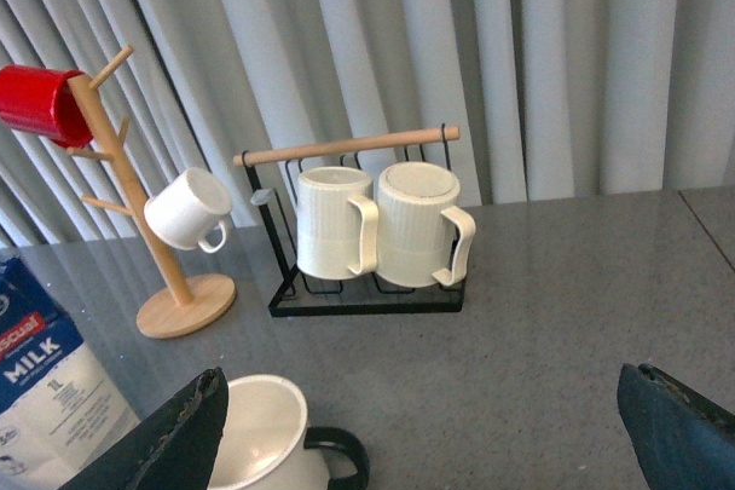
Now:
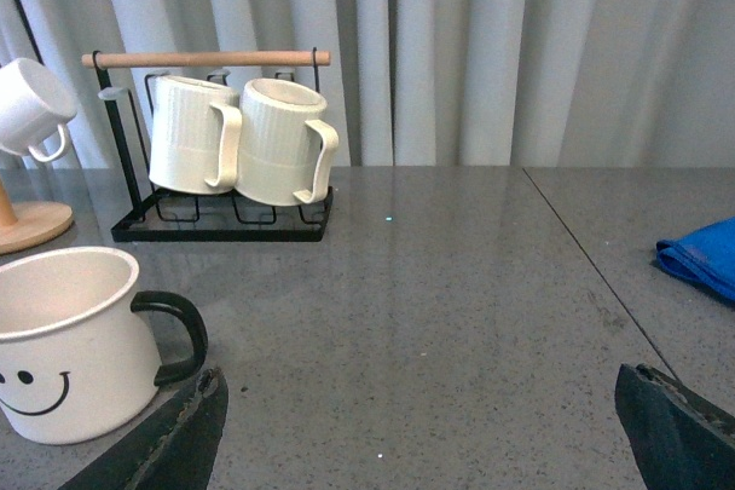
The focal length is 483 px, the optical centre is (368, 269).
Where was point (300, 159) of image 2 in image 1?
[437, 244]
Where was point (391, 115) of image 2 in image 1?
[522, 149]
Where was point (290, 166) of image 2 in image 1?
[428, 252]
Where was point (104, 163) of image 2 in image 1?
[253, 221]
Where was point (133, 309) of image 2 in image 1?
[306, 447]
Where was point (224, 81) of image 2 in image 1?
[356, 162]
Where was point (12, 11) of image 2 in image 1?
[172, 104]
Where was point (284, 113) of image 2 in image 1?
[420, 207]
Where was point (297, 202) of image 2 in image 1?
[437, 282]
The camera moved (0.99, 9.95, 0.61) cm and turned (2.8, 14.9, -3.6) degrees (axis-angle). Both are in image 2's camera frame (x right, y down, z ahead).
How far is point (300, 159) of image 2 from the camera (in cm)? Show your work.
Match in image 1: (437, 244)
Lens distortion: small
Corrected for the turn = (437, 244) rotated by (-2.8, -14.9, 3.6) degrees = (311, 268)
Shift in y = 268 - 159 = 109 px
Pixels from centre = 268 - 269 = -1 px
Depth = (focal length × move down - pixels from centre × move ahead) / shift = (483 × 9.95 - (-1) × 0.61) / 109 = (4805.85 - (-0.61)) / 109 = 4806.46 / 109 = 44.1 cm
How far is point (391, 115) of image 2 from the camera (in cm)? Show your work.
Match in image 1: (522, 149)
Lens distortion: small
Corrected for the turn = (522, 149) rotated by (-2.8, -14.9, 3.6) degrees = (397, 184)
Shift in y = 184 - 115 = 69 px
Pixels from centre = 184 - 269 = -85 px
Depth = (focal length × move down - pixels from centre × move ahead) / shift = (483 × 9.95 - (-85) × 0.61) / 69 = (4805.85 - (-51.85)) / 69 = 4857.7 / 69 = 70.4 cm
